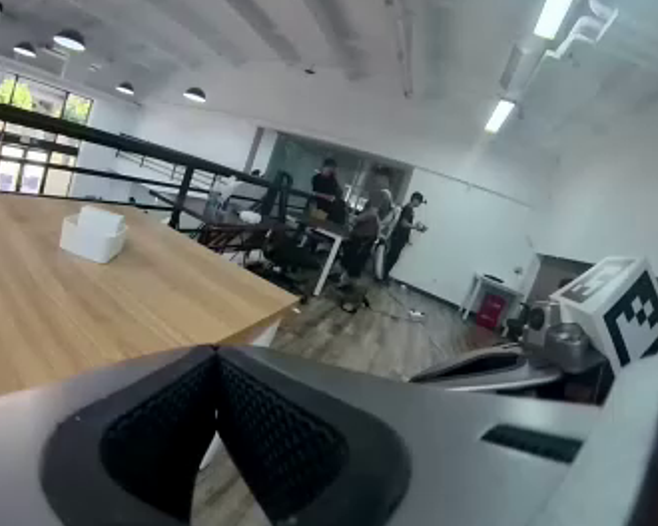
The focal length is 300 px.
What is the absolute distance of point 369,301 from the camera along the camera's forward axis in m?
3.942

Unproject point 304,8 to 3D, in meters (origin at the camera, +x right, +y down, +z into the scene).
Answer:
(-0.077, -3.341, 3.209)

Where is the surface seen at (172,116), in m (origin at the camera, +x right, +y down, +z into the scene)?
(-2.807, -2.743, 4.622)

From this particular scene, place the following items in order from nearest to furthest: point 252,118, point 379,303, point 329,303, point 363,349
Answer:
1. point 363,349
2. point 329,303
3. point 379,303
4. point 252,118

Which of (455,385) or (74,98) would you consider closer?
(455,385)

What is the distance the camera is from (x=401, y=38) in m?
3.267

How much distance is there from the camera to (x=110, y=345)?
34.1 centimetres

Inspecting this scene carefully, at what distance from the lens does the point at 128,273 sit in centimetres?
53.8

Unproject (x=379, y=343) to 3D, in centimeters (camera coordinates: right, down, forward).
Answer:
(47.0, 72.5, 287.3)

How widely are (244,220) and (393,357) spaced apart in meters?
1.804

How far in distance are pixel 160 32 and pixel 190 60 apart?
888mm

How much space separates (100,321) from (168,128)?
558.8 centimetres

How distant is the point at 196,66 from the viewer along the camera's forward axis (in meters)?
4.686

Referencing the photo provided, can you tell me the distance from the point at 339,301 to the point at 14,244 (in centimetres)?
318.2

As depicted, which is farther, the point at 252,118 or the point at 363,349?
the point at 252,118

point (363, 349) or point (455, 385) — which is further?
point (363, 349)

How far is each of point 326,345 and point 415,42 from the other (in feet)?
12.119

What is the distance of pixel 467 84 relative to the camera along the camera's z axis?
14.040 feet

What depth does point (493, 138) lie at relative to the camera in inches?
194.39

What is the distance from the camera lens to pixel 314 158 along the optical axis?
215.02 inches

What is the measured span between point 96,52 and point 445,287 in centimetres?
763.2

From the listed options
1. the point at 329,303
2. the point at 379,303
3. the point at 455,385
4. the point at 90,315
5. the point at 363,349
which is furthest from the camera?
the point at 379,303

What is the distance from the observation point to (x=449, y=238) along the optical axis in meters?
5.314
